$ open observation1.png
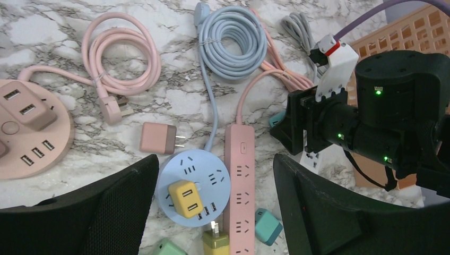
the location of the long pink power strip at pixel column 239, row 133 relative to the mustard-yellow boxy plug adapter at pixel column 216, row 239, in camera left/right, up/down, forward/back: 4 cm to the right, 15 cm up and 5 cm forward
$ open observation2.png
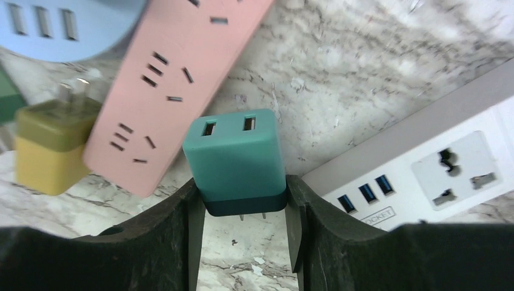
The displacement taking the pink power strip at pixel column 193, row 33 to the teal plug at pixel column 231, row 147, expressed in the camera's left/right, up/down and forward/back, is 2 cm to the right, 5 cm down and 1 cm back.
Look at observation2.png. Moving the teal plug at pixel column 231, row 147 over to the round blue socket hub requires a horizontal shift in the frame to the left.
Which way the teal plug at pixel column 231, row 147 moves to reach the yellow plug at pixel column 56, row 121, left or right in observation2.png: left.
